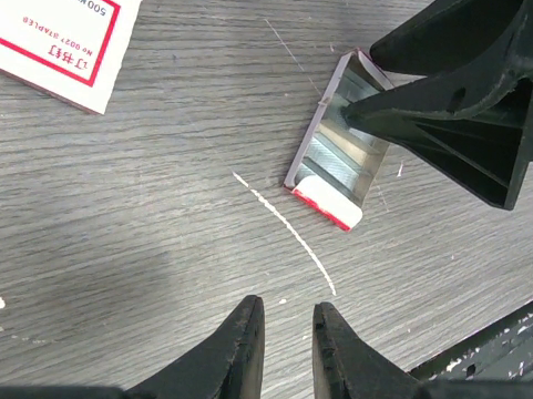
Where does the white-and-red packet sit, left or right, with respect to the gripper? Left.
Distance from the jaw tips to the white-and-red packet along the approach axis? Around 0.050 m.
